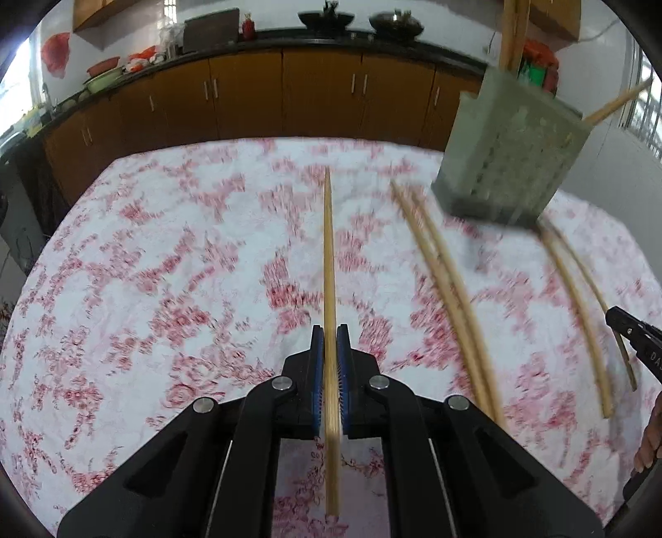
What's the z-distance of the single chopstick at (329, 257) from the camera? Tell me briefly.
From the viewpoint of this photo, the single chopstick at (329, 257) is 162 mm away.

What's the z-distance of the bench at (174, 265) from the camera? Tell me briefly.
From the viewpoint of this photo, the bench at (174, 265) is 162 mm away.

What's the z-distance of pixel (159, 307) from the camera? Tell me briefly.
From the viewpoint of this photo, pixel (159, 307) is 140 mm away.

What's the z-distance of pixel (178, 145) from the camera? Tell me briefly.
From the viewpoint of this photo, pixel (178, 145) is 1229 mm away.

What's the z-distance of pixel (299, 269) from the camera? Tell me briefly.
From the viewpoint of this photo, pixel (299, 269) is 168 mm away.

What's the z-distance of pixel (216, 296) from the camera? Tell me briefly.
From the viewpoint of this photo, pixel (216, 296) is 150 mm away.

